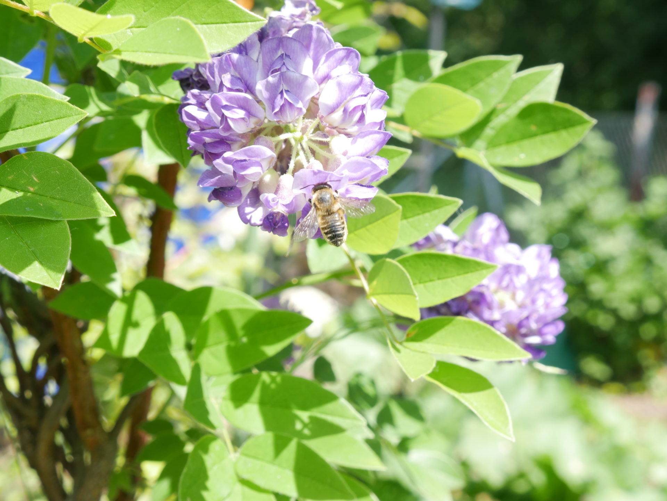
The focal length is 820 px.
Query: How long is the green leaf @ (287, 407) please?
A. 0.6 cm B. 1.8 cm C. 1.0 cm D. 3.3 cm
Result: D
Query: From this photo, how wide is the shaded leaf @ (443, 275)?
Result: 1.1 cm
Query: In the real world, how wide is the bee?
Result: 1.7 cm
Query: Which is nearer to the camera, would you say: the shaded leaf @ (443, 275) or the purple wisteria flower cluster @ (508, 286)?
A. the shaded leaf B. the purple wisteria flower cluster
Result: A
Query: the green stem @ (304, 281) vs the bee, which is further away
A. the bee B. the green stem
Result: B
